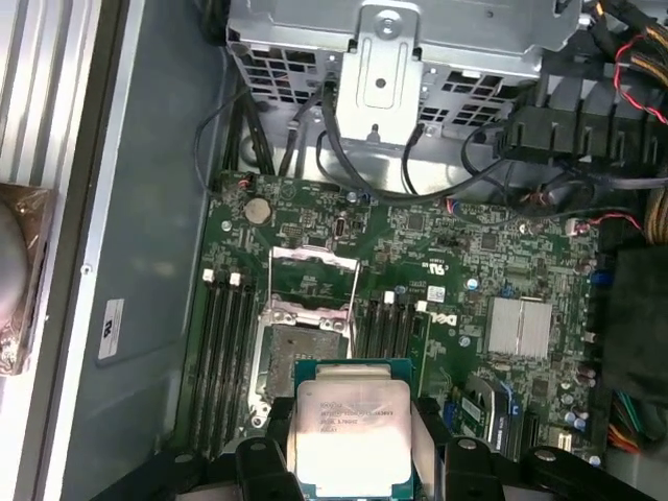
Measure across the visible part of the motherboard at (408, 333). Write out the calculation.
Physical size: about 30.2 cm
Edge pixels: (193, 311), (584, 351)
Size in pixels = sqrt((584 - 193)^2 + (351 - 311)^2) = 393 px
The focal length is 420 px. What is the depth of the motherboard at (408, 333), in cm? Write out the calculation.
Depth = focal length * physical size / size in pixels = 420 * 30.2 / 393 = 32.3 cm
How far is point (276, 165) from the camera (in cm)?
34.4
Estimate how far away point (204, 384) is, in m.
0.316
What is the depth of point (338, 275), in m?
0.321
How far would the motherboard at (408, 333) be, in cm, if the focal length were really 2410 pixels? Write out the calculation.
Depth = focal length * physical size / size in pixels = 2410 * 30.2 / 393 = 185.2 cm
